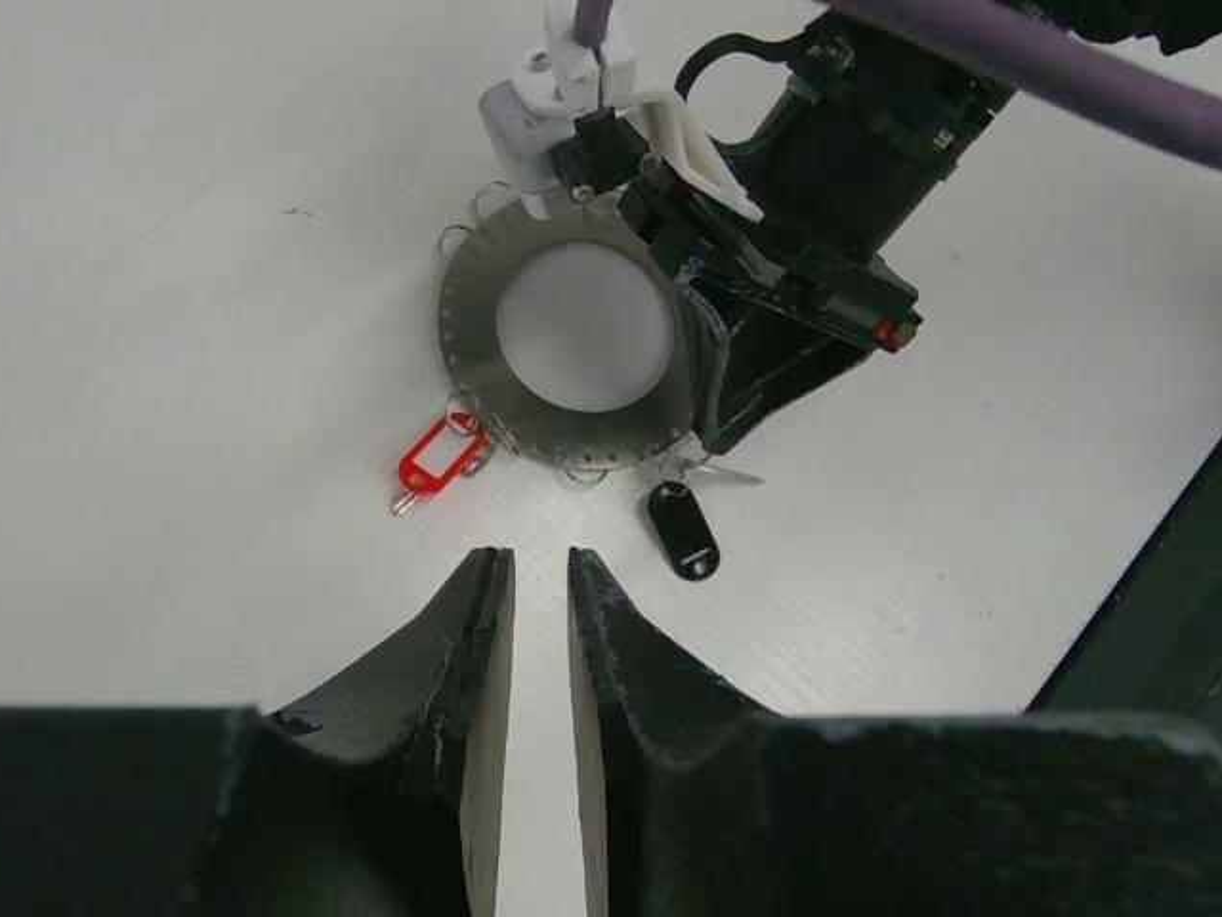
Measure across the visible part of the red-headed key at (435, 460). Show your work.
Physical size: about 4.6 cm
Edges: (403, 491), (476, 422)
Size in the image = sqrt((476 - 403)^2 + (491 - 422)^2) = 100 px
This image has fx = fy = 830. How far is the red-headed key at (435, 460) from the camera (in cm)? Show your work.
Depth = focal length * physical size / size in the image = 830 * 4.6 / 100 = 38.2 cm
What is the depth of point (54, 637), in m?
0.337
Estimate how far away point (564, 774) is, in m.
0.355
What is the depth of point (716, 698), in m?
0.081
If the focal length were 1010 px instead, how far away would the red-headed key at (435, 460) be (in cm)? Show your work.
Depth = focal length * physical size / size in the image = 1010 * 4.6 / 100 = 46.5 cm
